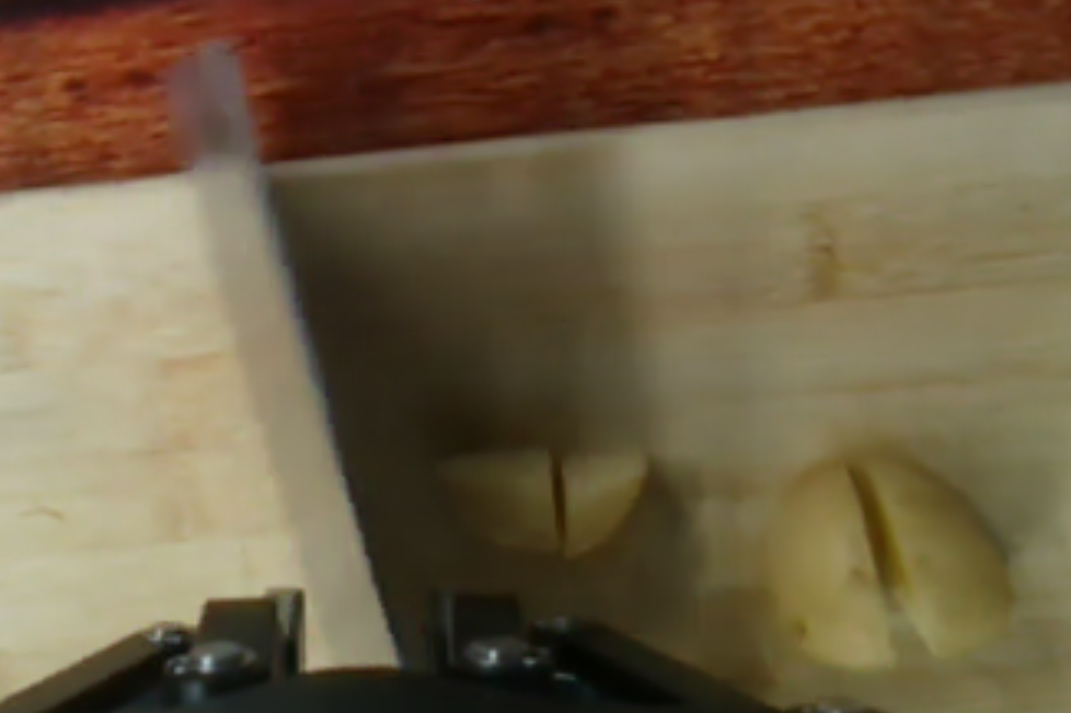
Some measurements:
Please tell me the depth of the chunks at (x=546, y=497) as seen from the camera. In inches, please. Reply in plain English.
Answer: In camera coordinates, the chunks at (x=546, y=497) has a depth of 12.0 in.
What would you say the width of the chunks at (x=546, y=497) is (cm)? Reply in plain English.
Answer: The width across the chunks at (x=546, y=497) works out to 2.2 cm.
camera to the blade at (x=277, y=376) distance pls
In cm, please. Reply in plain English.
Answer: The blade at (x=277, y=376) is at a depth of 31.5 cm.
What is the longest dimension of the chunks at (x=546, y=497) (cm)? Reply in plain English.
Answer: At full length, the chunks at (x=546, y=497) measures close to 3.8 cm.
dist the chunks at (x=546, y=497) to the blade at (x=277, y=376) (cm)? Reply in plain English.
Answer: The vector from the chunks at (x=546, y=497) to the blade at (x=277, y=376) has a length of 6.2 cm.
